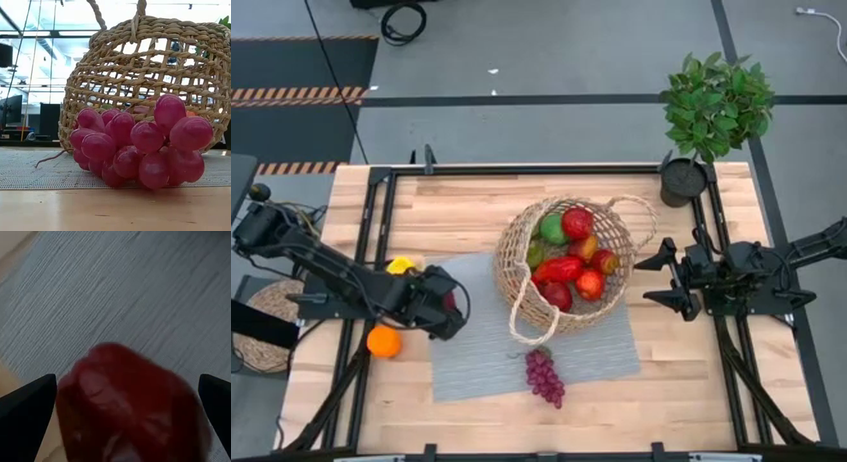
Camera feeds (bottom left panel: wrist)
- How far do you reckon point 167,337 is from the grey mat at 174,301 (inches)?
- I'd say 1.2 in.
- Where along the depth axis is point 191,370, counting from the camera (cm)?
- Somewhere near 16.6 cm.
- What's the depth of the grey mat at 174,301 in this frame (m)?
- It's about 0.173 m away.
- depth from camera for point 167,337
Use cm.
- It's about 17.1 cm away.
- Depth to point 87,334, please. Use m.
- Roughly 0.174 m from the viewpoint.
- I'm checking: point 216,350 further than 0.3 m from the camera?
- No
